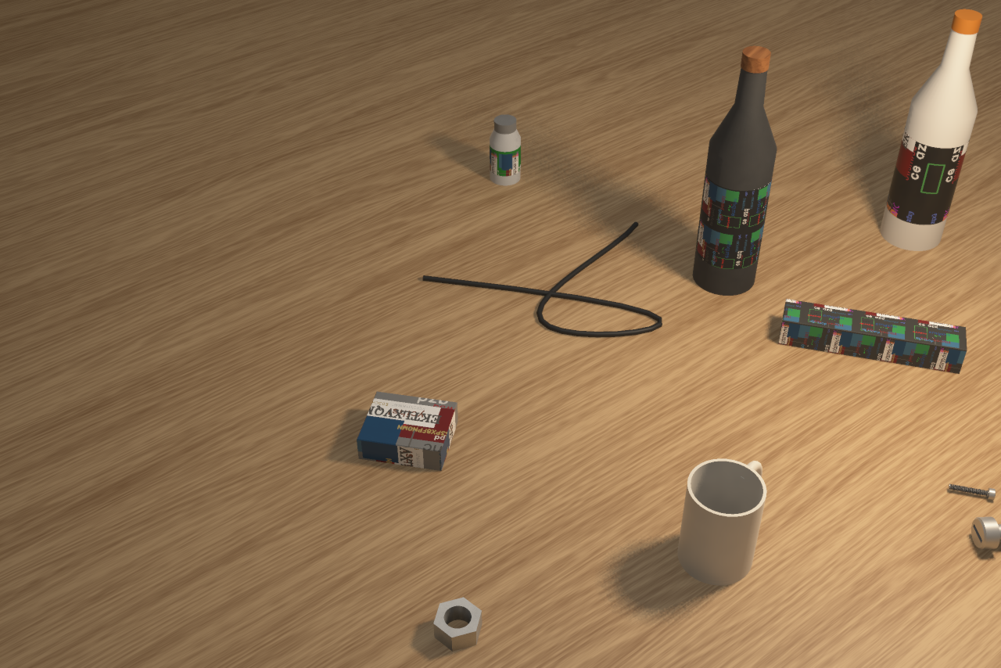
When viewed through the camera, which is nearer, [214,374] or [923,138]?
[214,374]

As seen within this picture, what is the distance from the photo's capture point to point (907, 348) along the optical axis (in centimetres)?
131.9

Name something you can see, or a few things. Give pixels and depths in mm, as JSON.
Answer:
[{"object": "bottle", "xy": [737, 186], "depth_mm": 1334}, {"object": "nut", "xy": [457, 613], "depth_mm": 1062}]

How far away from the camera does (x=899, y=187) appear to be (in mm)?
1468

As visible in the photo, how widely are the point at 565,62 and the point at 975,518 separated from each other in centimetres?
104.7

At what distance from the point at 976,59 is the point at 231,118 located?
118.2 cm

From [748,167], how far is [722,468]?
388 millimetres

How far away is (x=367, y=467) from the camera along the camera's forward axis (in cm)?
121.4

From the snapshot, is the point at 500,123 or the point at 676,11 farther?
the point at 676,11

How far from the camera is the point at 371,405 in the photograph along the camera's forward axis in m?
1.243

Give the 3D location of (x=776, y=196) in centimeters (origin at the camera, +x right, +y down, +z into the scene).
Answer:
(37.2, -18.5, 160.0)

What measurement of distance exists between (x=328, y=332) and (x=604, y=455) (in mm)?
369

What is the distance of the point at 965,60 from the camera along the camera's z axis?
4.459 feet

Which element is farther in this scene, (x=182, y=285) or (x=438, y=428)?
(x=182, y=285)

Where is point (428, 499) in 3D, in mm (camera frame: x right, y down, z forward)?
(-71, 165, 1180)

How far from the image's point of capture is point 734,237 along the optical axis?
54.23 inches

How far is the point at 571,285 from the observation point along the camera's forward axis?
57.08 inches

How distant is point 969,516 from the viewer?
1161 millimetres
